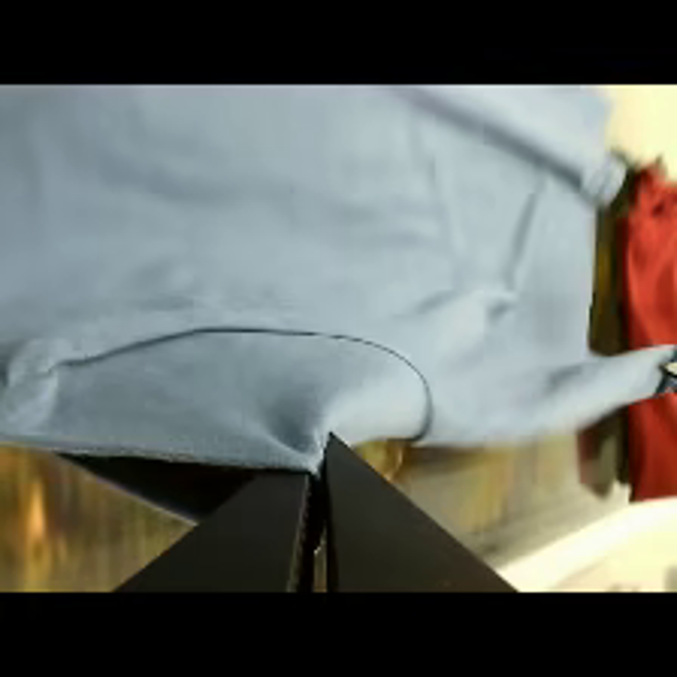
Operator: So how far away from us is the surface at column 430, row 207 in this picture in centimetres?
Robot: 51.4 cm
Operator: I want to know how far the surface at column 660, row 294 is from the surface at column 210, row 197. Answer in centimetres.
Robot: 56.1 cm
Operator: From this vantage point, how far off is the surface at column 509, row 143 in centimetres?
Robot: 56.9 cm
